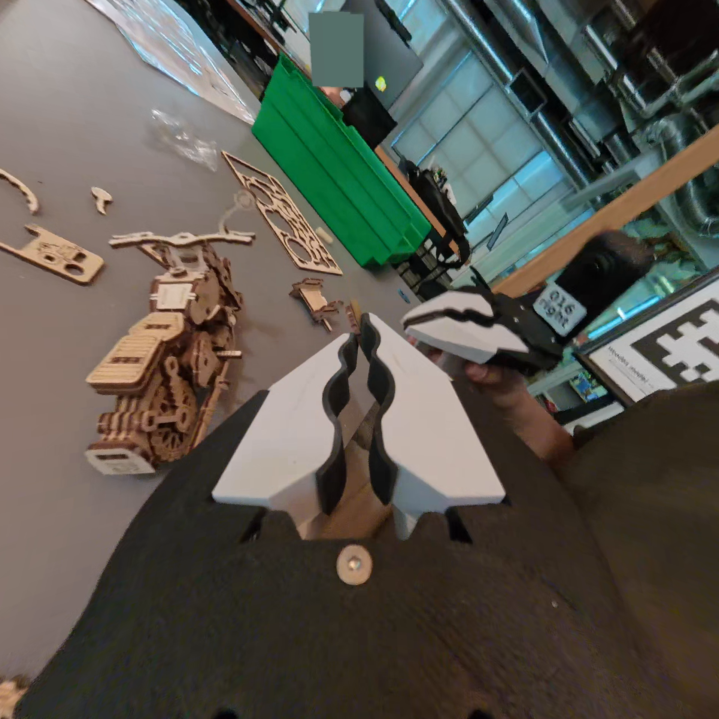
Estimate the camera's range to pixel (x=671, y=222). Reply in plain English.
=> The distance from the camera to pixel (x=671, y=222) comes out to 125.2 inches.
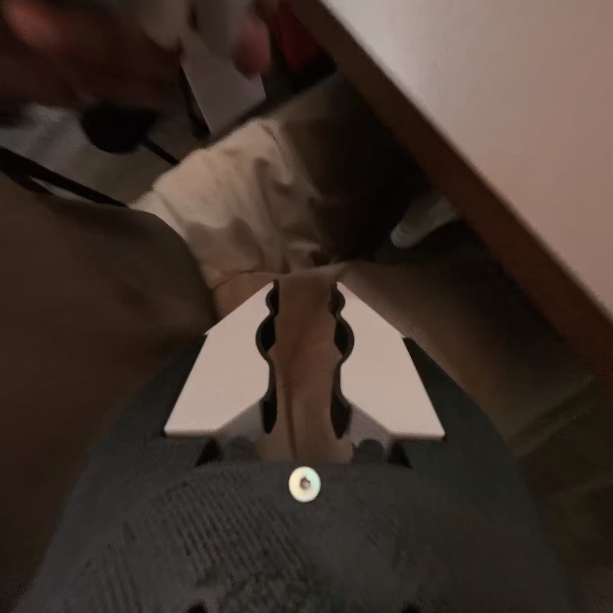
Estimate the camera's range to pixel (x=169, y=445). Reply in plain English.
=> The distance from the camera to pixel (x=169, y=445) comes out to 2.4 inches.
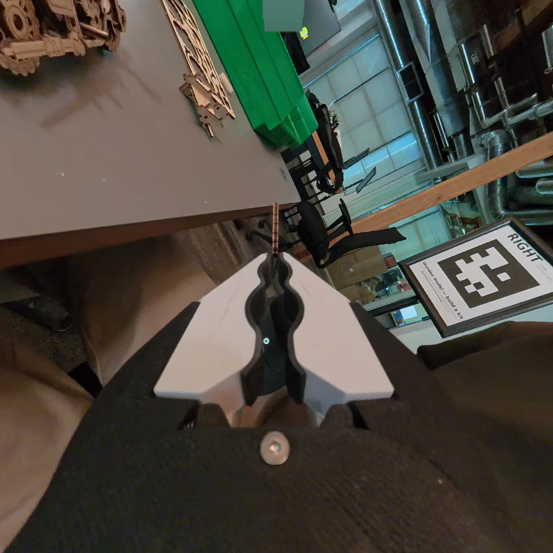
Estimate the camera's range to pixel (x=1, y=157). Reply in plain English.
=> The distance from the camera to pixel (x=1, y=157) comes out to 3.6 inches.
